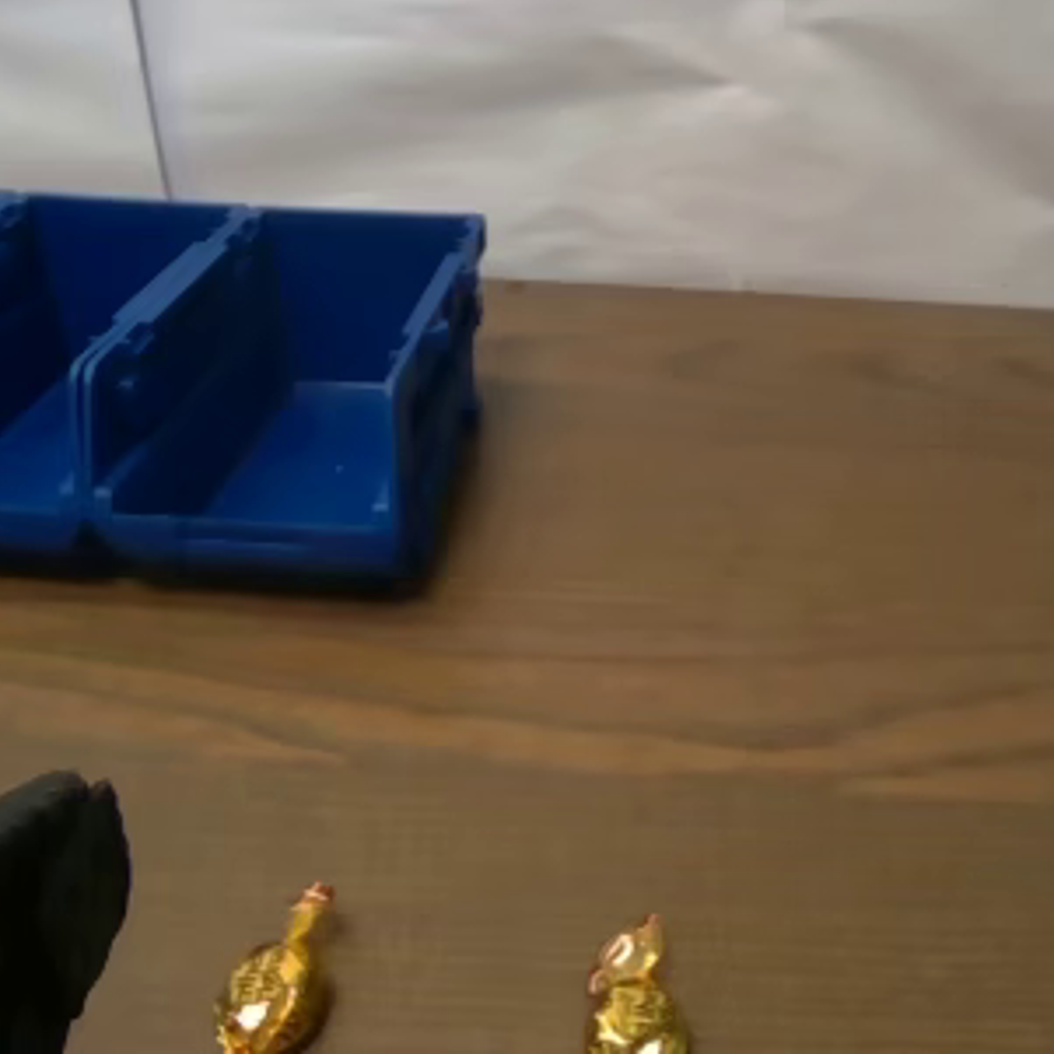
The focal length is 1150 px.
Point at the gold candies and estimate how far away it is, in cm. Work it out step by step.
Location: (281, 978)
Opposite edges: (234, 966), (329, 970)
Apparent size = sqrt((329 - 234)^2 + (970 - 966)^2) = 95 px
Real size: about 2.0 cm
Depth = focal length * real size / apparent size = 1150 * 2.0 / 95 = 24.2 cm
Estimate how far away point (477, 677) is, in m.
0.353
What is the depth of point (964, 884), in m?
0.297
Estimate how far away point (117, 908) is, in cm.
9.8
